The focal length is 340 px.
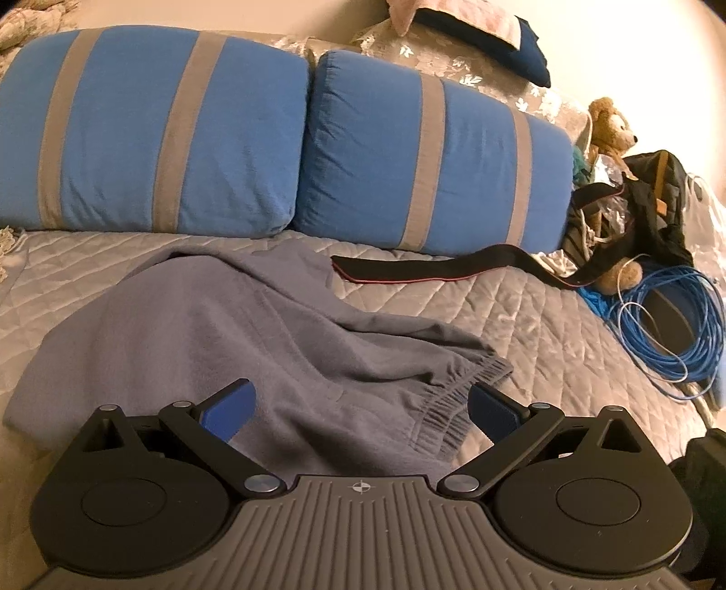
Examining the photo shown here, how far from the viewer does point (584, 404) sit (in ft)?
1.119

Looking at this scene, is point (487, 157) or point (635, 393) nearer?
point (635, 393)

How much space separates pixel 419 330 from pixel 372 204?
241mm

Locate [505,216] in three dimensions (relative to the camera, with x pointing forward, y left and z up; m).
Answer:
(0.590, -0.276, 0.170)

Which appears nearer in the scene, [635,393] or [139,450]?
[139,450]

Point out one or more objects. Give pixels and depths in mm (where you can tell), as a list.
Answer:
- teddy bear [610, 127]: 740 mm
- black bag [658, 200]
- grey-blue fleece garment [272, 341]: 262 mm
- quilted bed [545, 327]: 479 mm

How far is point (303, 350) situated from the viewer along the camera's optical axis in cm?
28.6

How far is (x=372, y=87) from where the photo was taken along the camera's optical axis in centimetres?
45.8

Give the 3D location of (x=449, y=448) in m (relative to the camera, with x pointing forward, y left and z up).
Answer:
(0.262, -0.075, -0.121)

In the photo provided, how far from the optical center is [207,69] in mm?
360

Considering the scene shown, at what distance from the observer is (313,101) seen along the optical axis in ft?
1.535

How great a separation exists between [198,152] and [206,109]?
0.217 feet

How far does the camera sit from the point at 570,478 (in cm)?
5.4

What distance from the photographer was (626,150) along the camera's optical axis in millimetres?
768

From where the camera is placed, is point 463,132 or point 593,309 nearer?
point 463,132

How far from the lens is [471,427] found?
288 mm

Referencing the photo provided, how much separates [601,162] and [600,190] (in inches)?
4.04

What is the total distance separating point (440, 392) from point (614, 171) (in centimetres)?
79.3
